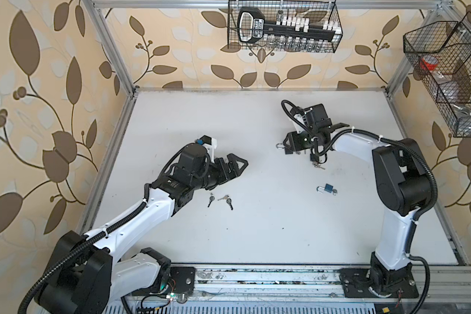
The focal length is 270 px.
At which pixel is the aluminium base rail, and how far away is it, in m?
(223, 291), 0.743 m
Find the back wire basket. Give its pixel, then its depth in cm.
(280, 20), 83.5 cm
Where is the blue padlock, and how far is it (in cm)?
(326, 188), 92.9 cm
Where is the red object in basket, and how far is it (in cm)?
(427, 62), 88.8 cm
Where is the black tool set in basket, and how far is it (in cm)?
(252, 26), 86.0 cm
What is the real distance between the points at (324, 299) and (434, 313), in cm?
27.9
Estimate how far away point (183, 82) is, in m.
1.247
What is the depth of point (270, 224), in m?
0.873
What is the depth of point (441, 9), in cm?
92.6
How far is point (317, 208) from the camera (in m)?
0.899
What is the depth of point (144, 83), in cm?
125.5
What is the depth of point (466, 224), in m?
0.840
